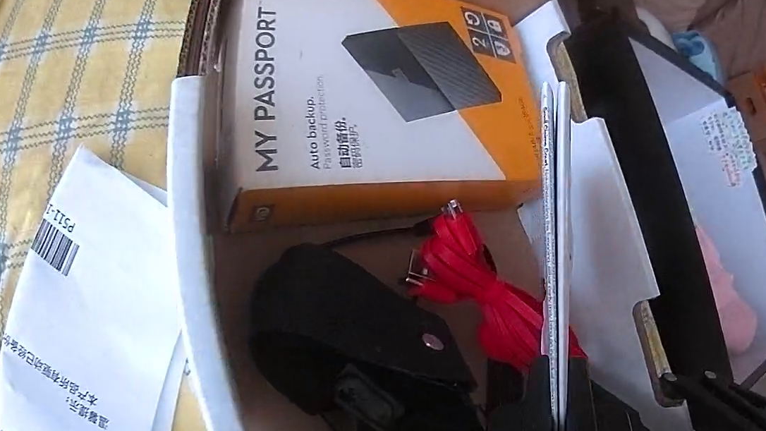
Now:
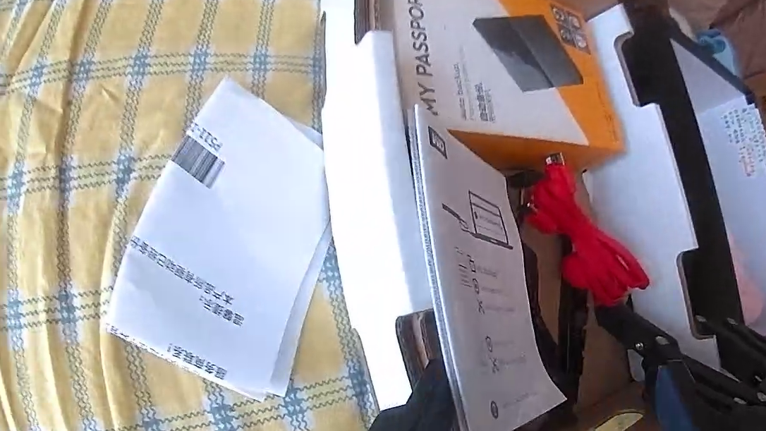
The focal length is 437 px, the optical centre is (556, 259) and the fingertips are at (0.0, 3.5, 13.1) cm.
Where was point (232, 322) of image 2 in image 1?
[97, 425]
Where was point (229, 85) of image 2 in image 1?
[83, 155]
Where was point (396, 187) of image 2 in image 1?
[188, 286]
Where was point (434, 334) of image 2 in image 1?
out of view
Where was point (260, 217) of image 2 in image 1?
[117, 305]
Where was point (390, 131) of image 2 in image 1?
[187, 205]
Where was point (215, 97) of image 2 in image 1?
[69, 171]
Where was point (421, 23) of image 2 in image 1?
[270, 52]
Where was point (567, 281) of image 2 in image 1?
[487, 354]
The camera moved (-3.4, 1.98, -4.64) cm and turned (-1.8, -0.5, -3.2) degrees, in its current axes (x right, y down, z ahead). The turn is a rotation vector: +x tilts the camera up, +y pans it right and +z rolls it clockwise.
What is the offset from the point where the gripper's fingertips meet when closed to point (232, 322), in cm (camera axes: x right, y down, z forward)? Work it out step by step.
Match in image 1: (97, 425)
Lens distortion: too large to triangulate
Estimated depth ≈ 11.7 cm
Right of the camera ≈ -11.0 cm
Down from the camera ≈ 2.1 cm
From the fingertips = (right, down, depth) − fingertips = (-11.0, 2.1, 11.7) − (0.0, 3.5, 13.1) = (-11.0, -1.4, -1.4) cm
Is that point where the fingertips would close? no
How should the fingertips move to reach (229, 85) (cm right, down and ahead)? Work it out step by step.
Match in image 1: (83, 155)
Lens distortion: too large to triangulate
Estimated depth ≈ 12.5 cm
Right of the camera ≈ -12.8 cm
Down from the camera ≈ -6.8 cm
From the fingertips = (right, down, depth) − fingertips = (-12.8, -6.8, 12.5) − (0.0, 3.5, 13.1) = (-12.8, -10.3, -0.6) cm
Is that point where the fingertips would close? no
